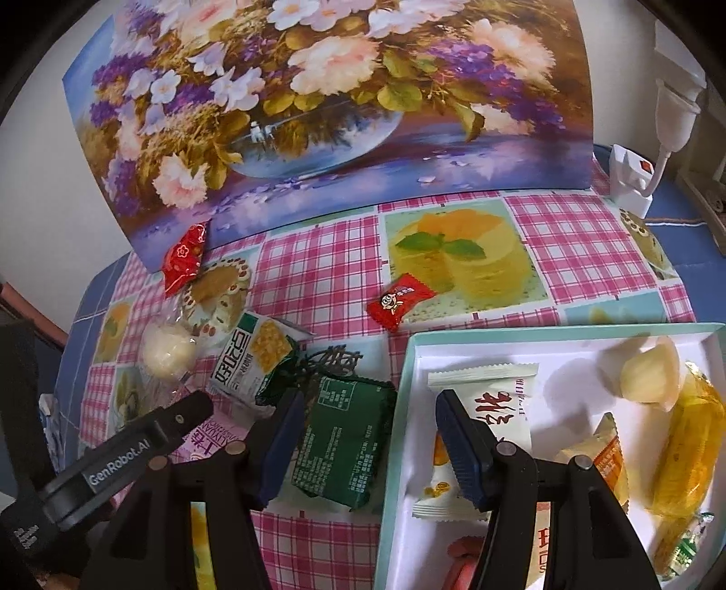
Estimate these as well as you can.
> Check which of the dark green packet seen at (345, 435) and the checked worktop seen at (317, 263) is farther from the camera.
I think the checked worktop.
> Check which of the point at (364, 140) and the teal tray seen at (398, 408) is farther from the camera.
I think the point at (364, 140).
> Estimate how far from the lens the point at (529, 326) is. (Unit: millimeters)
166mm, roughly.
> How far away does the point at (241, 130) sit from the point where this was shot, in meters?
Close to 0.198m.
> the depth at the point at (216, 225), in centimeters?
It's roughly 27.6cm from the lens.
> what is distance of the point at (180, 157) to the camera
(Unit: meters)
The depth is 0.210m.
